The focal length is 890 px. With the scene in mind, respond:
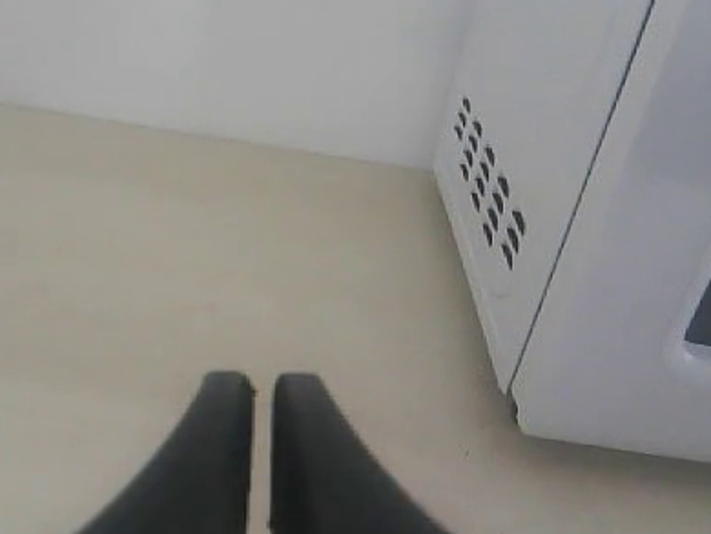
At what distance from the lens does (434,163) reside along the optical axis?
2.101 ft

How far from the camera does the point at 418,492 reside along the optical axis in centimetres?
39.8

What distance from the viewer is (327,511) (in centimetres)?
8.2

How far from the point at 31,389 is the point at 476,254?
9.89 inches

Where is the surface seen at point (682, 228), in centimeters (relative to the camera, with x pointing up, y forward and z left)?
(1.5, 36.7, -12.8)

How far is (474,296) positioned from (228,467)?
42.5cm

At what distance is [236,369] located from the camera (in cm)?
44.2

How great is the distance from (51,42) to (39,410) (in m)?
0.321

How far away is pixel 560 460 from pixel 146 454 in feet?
0.634

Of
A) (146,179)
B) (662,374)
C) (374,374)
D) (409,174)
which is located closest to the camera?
(662,374)

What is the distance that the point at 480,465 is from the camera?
0.422m

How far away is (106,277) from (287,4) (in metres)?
0.237

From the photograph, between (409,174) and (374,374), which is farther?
(409,174)

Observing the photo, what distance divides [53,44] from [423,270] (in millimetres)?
303

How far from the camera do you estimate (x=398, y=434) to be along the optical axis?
0.427 metres

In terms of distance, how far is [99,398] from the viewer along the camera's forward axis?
1.330 feet

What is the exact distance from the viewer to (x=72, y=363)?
421mm

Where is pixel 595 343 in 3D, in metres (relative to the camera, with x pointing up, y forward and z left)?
(-0.032, 0.393, -0.101)

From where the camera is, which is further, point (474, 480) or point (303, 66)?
point (303, 66)

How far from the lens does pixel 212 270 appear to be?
0.513m

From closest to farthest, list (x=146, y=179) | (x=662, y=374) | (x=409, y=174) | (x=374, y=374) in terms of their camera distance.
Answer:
(x=662, y=374) → (x=374, y=374) → (x=146, y=179) → (x=409, y=174)

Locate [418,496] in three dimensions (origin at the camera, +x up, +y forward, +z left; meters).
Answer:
(-0.099, 0.396, -0.027)

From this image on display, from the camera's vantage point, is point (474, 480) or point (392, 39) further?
point (392, 39)
